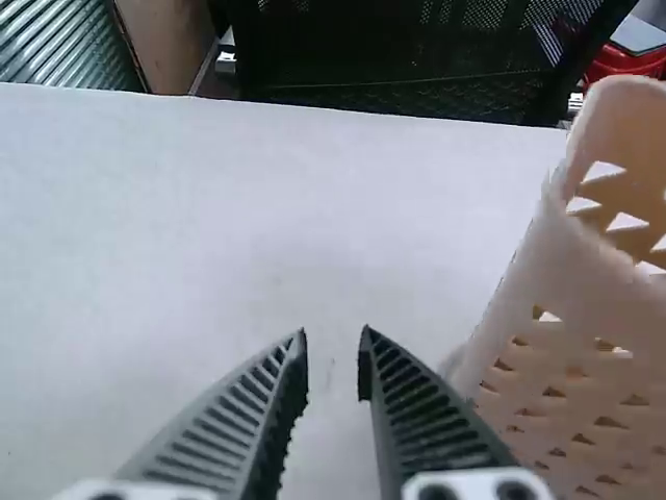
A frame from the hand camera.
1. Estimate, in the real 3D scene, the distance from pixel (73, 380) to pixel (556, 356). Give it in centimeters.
22.4
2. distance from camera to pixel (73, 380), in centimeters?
23.7
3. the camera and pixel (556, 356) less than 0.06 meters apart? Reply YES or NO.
NO
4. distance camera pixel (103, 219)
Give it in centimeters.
29.6
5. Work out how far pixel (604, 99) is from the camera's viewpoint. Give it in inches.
5.2
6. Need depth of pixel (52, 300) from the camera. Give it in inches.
10.3
